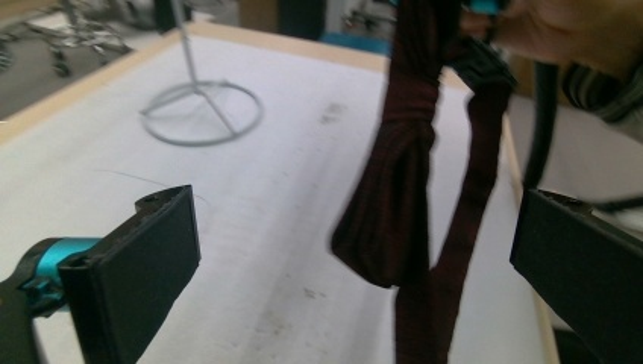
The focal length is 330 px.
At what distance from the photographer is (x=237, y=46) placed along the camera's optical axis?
1.761 feet

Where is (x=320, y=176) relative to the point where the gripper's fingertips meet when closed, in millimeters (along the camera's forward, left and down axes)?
(216, 11, -13)

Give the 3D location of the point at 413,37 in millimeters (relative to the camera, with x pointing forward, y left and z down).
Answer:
(113, -32, -50)

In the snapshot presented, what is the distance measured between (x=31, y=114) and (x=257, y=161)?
0.283 m

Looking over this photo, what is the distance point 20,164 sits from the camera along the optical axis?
31.1cm

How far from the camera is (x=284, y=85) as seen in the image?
45.4 cm

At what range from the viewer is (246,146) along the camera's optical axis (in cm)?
35.4

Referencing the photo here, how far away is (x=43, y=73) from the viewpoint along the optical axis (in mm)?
1623

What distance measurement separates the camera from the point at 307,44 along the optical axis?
567mm

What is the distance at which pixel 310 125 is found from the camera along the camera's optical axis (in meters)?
0.392

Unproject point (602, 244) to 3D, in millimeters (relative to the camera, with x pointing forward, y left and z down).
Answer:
(65, -56, 13)

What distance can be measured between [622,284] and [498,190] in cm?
30.1

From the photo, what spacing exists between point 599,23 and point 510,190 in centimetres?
17.5

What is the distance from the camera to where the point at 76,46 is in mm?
1728

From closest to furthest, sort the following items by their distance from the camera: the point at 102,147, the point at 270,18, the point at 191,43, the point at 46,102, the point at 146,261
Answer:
the point at 146,261
the point at 102,147
the point at 46,102
the point at 191,43
the point at 270,18

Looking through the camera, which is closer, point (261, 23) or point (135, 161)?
point (135, 161)

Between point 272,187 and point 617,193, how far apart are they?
5.321ft

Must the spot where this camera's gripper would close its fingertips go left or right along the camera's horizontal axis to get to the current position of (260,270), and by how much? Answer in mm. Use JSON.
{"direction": "left", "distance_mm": 56}

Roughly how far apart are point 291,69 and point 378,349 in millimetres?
403

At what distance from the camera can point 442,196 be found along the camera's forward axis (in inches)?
12.69

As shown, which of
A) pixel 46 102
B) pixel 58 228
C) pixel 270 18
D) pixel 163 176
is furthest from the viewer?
pixel 270 18

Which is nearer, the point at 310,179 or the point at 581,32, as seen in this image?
the point at 581,32

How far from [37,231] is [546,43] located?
1.310 feet

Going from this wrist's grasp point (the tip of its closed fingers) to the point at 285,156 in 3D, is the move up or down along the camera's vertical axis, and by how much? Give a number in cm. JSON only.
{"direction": "up", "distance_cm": 3.4}

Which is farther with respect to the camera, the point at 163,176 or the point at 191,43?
the point at 191,43

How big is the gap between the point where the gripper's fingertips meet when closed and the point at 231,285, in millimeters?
162

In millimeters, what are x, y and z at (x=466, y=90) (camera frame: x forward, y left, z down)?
(483, -213, -135)
